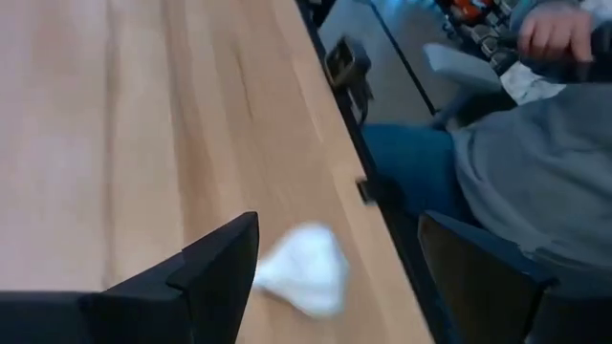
[request] How far into the scene is the seated person at pixel (535, 182), counting from the camera? Answer in centimeters. Number only.
[reply] 50.6
[request] Point (342, 224) or point (266, 264), farther from camera?
[reply] point (342, 224)
[request] Estimate the distance from the camera to point (73, 106). Answer in centimeters. Number only.
[reply] 22.2
[request] Nearer to camera: point (355, 24), or point (143, 157)?
[reply] point (143, 157)
[request] Tell me which of point (197, 121) and point (515, 194) is more distant from the lens.
[reply] point (515, 194)
[request] What's the spatial distance between point (266, 264) and the seated person at pixel (535, 182)? Answer in centimeters. Number only.
[reply] 50.4
